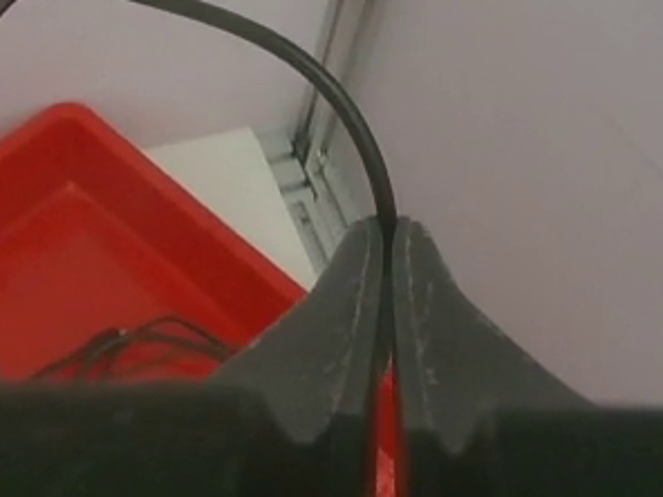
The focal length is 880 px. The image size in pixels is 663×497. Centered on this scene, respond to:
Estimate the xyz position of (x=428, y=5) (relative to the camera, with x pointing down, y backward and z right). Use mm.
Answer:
(-163, -569, 65)

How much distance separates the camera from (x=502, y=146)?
531 millimetres

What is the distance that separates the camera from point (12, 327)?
0.62 meters

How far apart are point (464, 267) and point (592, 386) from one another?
13.7 cm

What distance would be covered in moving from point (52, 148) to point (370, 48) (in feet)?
0.80

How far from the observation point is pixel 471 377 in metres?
0.09

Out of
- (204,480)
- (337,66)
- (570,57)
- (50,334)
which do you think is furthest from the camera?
(337,66)

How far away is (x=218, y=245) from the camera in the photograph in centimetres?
59.9

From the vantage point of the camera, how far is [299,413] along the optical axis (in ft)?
0.25

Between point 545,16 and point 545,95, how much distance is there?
44 millimetres

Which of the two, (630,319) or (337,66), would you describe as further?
(337,66)

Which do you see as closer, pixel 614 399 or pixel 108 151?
pixel 614 399

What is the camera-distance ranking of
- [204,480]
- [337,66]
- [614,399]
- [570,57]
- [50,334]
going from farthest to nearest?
[337,66] → [50,334] → [614,399] → [570,57] → [204,480]

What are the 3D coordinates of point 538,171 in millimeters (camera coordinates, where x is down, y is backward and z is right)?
(-45, -503, 121)

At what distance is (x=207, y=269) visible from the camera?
62.5 cm

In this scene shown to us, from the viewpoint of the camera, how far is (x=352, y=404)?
3.15 inches

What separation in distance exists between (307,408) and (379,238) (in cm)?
6.3

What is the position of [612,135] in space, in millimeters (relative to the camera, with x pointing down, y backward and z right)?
(-58, -437, 144)

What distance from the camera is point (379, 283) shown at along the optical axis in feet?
0.39

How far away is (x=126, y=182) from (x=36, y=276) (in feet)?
0.30

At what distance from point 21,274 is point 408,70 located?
311 mm

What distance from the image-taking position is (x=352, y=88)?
0.71 meters

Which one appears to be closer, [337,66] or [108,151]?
[108,151]
